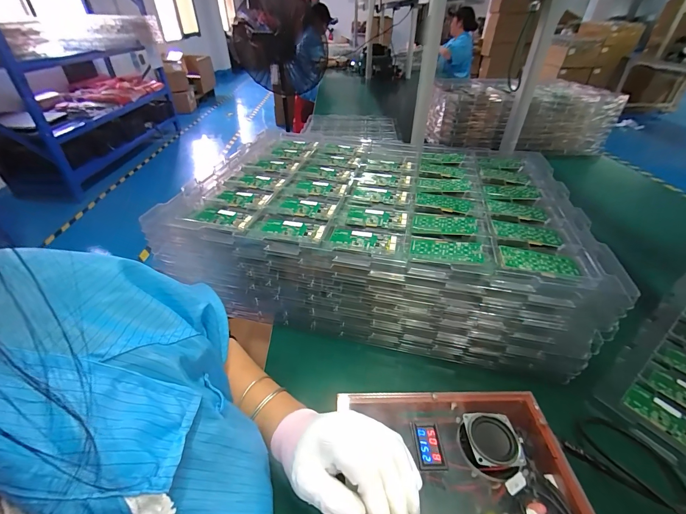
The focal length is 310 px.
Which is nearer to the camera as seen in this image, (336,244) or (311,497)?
(311,497)

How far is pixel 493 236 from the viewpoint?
44.2 centimetres

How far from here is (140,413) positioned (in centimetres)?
18.0

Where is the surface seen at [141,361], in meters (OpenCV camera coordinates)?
(-0.128, 0.066, 0.196)

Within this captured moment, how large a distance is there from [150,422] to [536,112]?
1.349m

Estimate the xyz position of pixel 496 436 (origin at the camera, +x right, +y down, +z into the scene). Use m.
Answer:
(0.165, 0.194, 0.334)

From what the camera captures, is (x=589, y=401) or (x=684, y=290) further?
(x=684, y=290)

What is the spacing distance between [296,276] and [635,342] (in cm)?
55.6

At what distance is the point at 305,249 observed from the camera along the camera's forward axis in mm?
436

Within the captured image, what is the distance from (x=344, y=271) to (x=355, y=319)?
10.2cm

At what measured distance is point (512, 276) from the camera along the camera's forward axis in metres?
0.380

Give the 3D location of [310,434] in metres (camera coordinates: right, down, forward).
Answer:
(-0.029, 0.160, 0.279)

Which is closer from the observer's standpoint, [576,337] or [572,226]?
[576,337]

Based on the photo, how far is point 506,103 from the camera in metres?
1.094

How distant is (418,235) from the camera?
0.462m

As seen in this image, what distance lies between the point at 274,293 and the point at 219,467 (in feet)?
0.953

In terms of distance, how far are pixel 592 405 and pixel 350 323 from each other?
361 mm

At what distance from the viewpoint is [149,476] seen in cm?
16.0

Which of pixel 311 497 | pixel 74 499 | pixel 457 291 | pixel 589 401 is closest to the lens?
pixel 74 499

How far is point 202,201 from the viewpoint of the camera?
0.527 meters

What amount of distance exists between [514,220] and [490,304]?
0.160 metres

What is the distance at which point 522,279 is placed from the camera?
0.377m

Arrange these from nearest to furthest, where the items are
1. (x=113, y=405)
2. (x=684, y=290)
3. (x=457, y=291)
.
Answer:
1. (x=113, y=405)
2. (x=457, y=291)
3. (x=684, y=290)
